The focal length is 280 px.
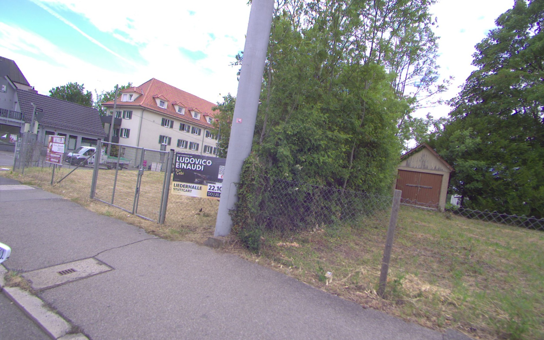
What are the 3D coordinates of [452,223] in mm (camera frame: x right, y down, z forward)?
(7379, 1822, 11487)

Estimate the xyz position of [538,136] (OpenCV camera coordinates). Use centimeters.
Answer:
(1416, -212, 1492)

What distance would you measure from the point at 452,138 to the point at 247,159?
15896 mm

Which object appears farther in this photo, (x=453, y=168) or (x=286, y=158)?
(x=453, y=168)

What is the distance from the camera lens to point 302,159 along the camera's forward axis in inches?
214

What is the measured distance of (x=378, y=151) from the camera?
28.2 ft

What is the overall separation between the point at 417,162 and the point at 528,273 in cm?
1250

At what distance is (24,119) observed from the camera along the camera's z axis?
31517 millimetres

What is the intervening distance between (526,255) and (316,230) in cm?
538

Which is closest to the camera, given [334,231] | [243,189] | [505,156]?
[243,189]

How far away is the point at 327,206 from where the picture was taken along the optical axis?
273 inches

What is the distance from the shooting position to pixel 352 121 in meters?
6.70

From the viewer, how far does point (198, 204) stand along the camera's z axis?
8965mm

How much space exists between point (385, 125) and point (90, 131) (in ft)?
135

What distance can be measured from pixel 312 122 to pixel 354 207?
3423 mm

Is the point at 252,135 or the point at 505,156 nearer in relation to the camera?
the point at 252,135

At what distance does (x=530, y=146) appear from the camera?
1445cm

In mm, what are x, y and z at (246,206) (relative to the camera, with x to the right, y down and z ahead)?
(-438, 457, 4613)

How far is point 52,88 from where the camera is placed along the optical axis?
142 ft

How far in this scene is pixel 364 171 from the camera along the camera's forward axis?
27.1 feet

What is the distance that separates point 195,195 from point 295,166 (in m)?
2.13

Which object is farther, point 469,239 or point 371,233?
point 469,239

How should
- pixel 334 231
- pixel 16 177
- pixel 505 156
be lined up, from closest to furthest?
pixel 334 231
pixel 16 177
pixel 505 156
